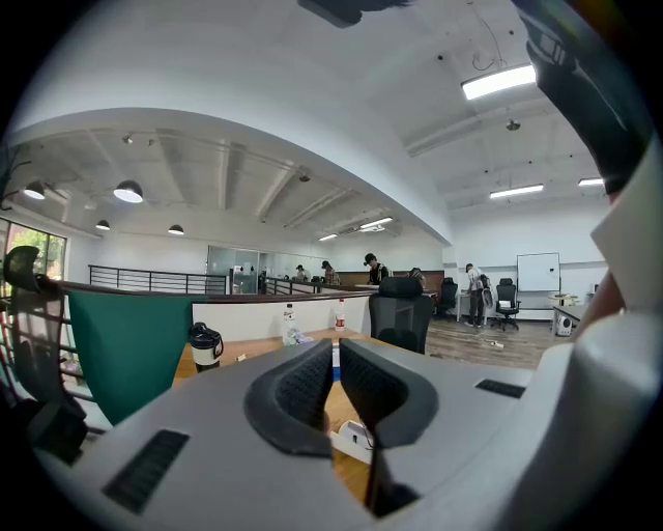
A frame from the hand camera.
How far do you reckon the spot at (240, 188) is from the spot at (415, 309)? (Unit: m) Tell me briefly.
My estimate is 4.6 m.
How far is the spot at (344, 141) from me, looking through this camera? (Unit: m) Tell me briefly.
I'd say 1.3 m.
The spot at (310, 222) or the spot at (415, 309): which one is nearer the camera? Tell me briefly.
Pretty sure it's the spot at (415, 309).
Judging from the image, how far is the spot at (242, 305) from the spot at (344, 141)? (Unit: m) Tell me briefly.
Approximately 1.6 m.
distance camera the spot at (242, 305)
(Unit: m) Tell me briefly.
0.7 m, roughly.
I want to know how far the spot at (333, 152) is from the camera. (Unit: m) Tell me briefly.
It's about 1.2 m away.
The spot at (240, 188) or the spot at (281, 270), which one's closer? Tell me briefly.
The nearer one is the spot at (240, 188).
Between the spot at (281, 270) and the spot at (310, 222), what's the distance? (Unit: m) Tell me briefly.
I'd say 2.0 m.
